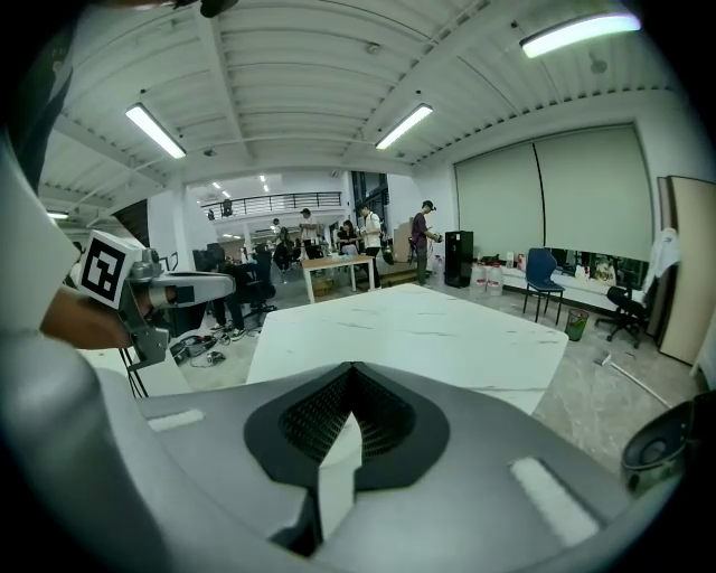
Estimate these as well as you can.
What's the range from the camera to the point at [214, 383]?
1.090 meters.
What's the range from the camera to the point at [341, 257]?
2.630 meters.
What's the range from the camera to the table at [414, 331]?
0.421 meters.
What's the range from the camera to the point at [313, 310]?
0.641 meters.
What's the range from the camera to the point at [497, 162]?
2.227 meters.
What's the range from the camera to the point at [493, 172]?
2.366 meters.
